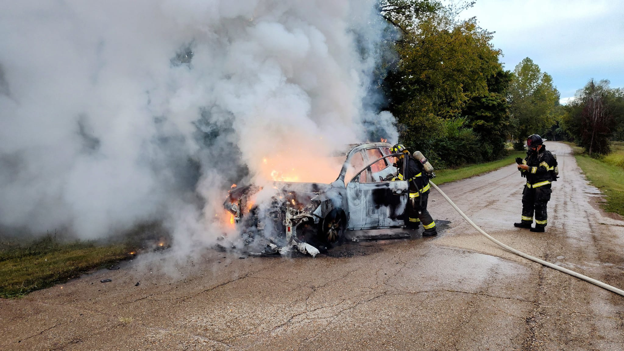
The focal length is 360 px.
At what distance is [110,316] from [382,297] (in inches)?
114

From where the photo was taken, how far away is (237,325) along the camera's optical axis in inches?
138

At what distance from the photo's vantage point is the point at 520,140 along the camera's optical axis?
52281mm

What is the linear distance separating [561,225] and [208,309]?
7597mm

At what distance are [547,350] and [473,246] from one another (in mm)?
3271

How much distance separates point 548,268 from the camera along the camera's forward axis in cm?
512

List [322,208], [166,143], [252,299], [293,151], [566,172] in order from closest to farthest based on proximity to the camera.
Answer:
1. [252,299]
2. [322,208]
3. [293,151]
4. [166,143]
5. [566,172]

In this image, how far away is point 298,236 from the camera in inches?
234

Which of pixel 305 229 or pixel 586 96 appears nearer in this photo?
pixel 305 229

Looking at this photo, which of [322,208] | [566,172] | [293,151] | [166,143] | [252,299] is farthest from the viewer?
[566,172]

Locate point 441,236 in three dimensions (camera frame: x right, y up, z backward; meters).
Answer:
(2.47, -1.15, -6.92)

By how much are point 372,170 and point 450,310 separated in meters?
3.43

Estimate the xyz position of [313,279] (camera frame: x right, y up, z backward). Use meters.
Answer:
(0.02, -1.34, -4.73)

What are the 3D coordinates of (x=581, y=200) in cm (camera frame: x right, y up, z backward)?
(847, -79, -1144)

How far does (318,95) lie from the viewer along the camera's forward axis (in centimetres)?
870

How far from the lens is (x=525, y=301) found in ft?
13.2

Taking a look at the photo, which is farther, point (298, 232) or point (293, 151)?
point (293, 151)

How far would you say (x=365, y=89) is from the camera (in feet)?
45.2

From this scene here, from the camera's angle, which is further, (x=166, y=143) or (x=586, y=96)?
(x=586, y=96)

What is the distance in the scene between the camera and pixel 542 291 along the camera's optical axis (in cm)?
432

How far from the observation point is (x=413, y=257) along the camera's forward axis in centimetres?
561

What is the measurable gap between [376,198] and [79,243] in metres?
5.27

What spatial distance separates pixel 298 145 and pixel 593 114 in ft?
161
